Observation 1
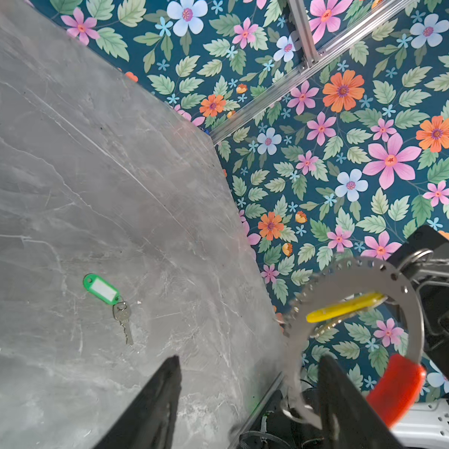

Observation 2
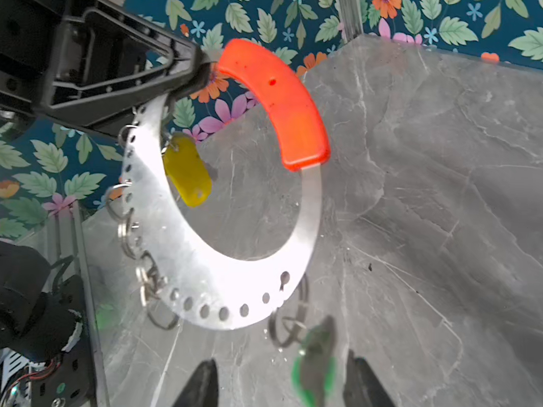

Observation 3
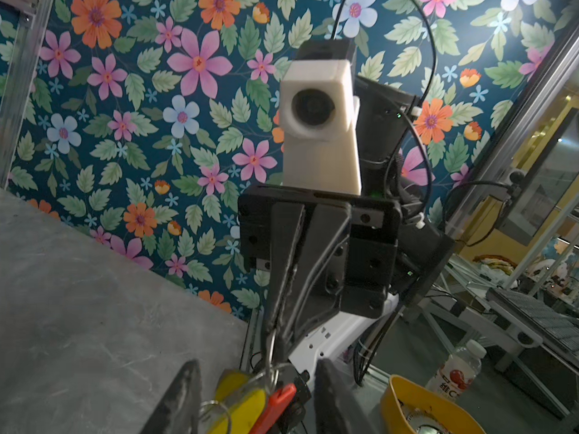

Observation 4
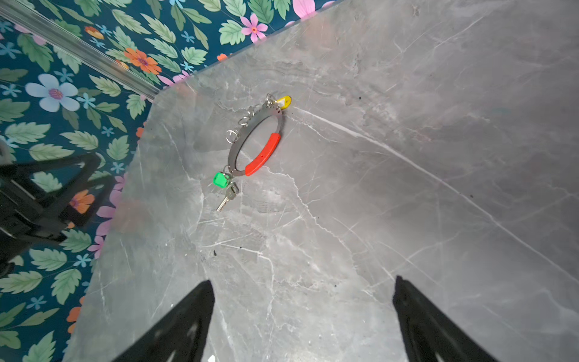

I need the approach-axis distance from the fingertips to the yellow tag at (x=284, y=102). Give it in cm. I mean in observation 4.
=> 28.6
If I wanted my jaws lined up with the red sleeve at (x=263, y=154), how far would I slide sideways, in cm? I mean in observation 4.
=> left: 5.8
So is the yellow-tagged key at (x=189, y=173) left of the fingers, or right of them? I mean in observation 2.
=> left
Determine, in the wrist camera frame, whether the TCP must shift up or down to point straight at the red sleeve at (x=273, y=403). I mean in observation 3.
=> down
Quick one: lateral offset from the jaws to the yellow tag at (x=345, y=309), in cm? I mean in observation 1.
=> right: 5.8
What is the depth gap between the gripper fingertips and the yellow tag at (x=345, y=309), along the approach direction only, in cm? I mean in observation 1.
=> 5.2
